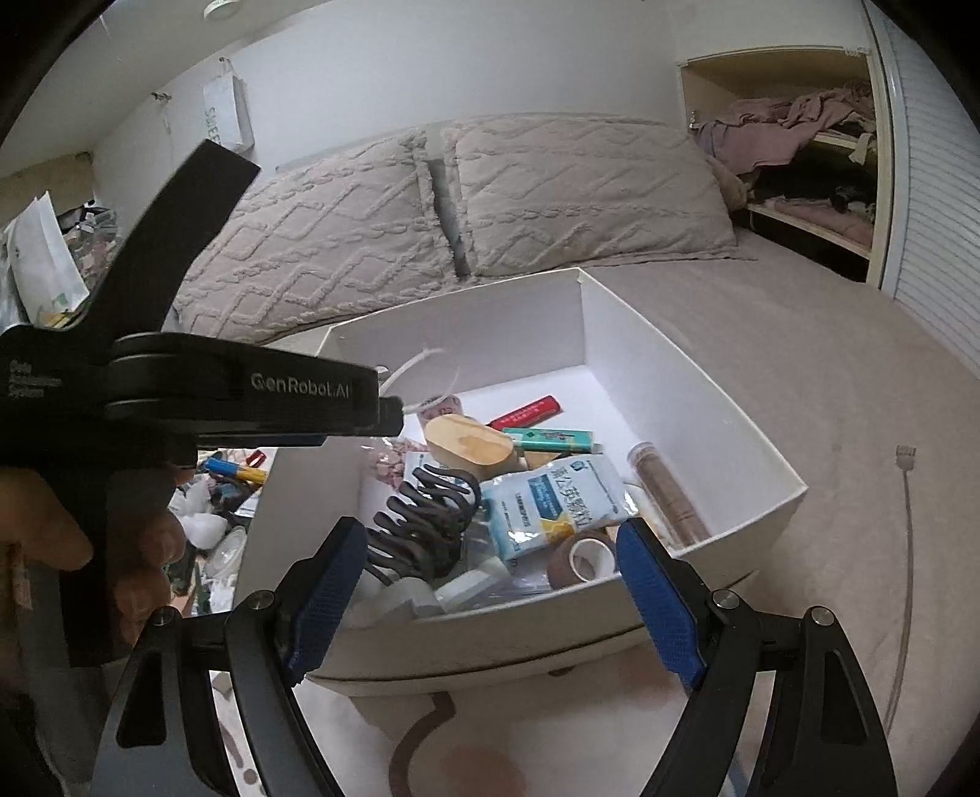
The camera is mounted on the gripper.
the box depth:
39 cm
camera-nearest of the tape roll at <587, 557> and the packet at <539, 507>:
The tape roll
